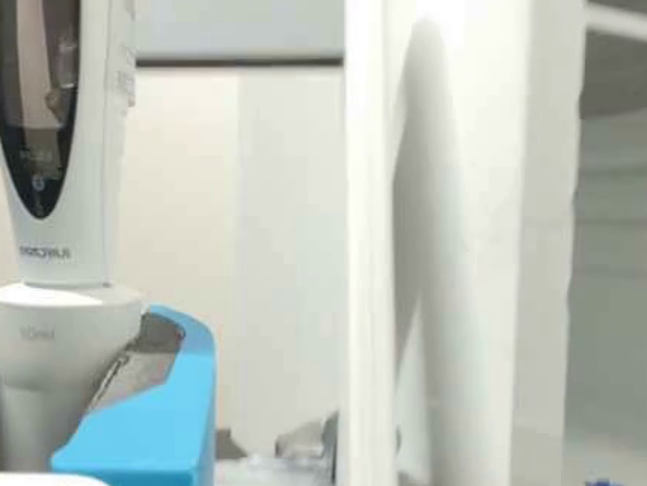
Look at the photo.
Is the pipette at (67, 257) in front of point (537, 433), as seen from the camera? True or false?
true

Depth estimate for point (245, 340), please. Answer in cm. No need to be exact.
59 centimeters

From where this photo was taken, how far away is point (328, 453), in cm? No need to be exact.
36 centimeters

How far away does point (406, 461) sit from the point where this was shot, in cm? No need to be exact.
37 centimeters

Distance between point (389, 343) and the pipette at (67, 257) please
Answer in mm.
203 millimeters

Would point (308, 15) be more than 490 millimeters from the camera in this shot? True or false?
false

